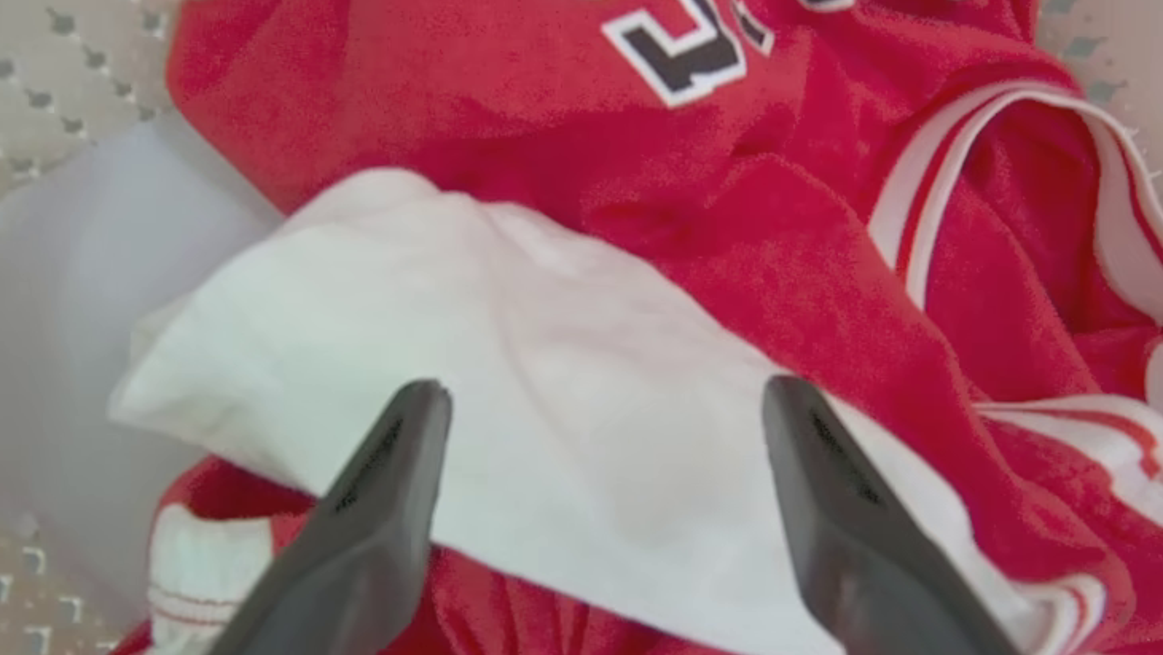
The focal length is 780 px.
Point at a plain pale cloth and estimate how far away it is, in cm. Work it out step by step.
Location: (46, 319)
Edge pixels: (26, 517), (165, 116)
Size in the image = sqrt((165 - 26)**2 + (517 - 116)**2) = 424 px
True size ~ 9.6 cm
Distance from the camera = focal length * true size / size in the image = 780 * 9.6 / 424 = 17.7 cm
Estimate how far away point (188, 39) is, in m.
0.164
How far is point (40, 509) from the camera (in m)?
0.174
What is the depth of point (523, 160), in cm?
15.5
